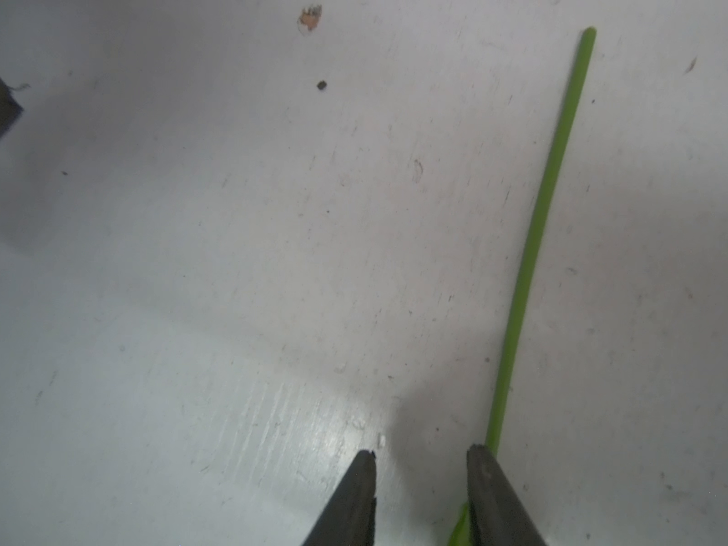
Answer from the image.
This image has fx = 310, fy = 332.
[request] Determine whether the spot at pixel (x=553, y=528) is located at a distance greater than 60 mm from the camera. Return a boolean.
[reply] True
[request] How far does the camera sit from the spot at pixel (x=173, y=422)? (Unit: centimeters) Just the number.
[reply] 12.9
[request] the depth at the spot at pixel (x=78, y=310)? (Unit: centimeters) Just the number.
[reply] 14.6
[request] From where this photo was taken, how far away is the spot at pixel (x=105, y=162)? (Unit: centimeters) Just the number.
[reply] 15.1
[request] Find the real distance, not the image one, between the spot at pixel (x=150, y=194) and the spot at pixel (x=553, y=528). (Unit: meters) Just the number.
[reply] 0.194
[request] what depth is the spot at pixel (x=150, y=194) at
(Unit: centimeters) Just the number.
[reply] 14.3
